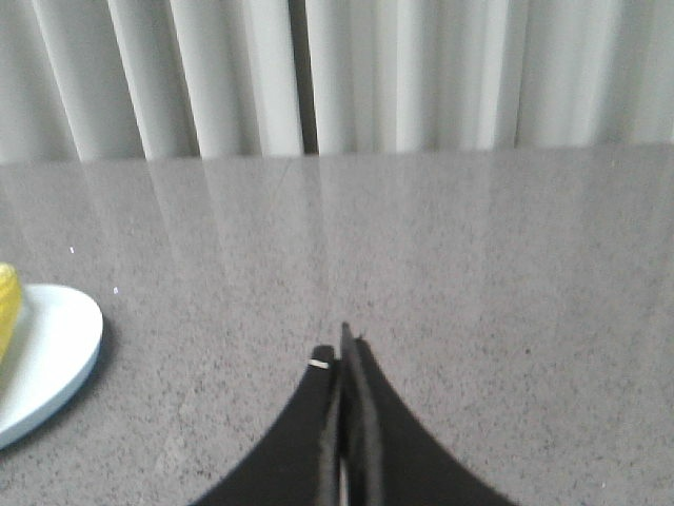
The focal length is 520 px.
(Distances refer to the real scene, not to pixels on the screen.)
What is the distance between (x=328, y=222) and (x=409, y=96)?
0.818 feet

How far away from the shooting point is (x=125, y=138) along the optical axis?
80.1cm

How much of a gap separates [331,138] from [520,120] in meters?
0.268

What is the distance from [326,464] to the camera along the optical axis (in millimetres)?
70

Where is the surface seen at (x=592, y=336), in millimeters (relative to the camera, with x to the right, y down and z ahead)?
(187, 69, 377)

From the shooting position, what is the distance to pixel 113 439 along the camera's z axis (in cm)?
32.4

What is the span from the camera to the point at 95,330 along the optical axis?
0.394 m

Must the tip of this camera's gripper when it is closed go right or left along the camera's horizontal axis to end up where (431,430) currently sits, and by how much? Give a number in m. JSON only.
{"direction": "right", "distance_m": 0.056}

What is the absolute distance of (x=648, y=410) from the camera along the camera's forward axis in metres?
0.317

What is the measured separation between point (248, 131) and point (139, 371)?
491 mm

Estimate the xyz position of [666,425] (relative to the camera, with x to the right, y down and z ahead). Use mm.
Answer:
(195, 108, 306)

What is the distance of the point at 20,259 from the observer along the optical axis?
0.536m

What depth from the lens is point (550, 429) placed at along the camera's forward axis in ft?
1.014

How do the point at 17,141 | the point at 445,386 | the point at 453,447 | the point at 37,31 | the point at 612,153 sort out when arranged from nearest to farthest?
the point at 453,447 → the point at 445,386 → the point at 612,153 → the point at 37,31 → the point at 17,141

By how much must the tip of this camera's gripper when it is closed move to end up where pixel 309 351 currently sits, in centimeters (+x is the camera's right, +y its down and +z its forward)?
(-2.1, 5.0, 26.7)

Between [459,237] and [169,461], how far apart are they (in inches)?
13.12

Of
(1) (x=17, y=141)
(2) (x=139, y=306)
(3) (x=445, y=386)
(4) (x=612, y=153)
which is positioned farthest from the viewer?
(1) (x=17, y=141)

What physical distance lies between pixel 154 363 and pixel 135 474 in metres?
0.096

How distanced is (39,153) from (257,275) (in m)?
0.544

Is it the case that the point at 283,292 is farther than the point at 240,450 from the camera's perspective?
Yes

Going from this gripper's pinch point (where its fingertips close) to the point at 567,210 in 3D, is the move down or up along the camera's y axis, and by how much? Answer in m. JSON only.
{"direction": "up", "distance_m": 0.064}

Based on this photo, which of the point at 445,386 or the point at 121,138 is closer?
the point at 445,386

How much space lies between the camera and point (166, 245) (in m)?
0.543

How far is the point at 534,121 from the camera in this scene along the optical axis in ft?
2.389

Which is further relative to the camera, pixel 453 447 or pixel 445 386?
pixel 445 386

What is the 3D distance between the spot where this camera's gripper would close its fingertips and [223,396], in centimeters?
25.4

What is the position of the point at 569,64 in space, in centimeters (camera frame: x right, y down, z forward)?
(30.6, -22.8, 68.0)
